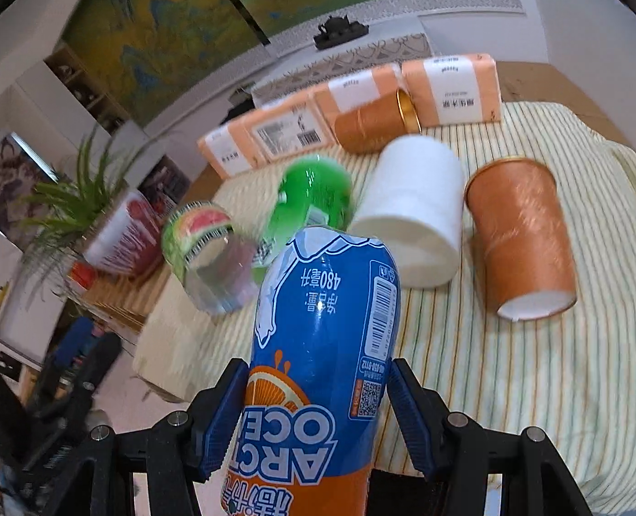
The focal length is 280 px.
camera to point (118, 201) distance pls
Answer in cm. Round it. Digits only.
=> 37
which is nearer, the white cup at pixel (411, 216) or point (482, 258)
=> white cup at pixel (411, 216)
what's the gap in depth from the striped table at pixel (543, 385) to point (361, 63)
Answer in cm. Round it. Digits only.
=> 69
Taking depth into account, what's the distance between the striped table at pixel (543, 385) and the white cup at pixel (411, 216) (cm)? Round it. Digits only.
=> 13
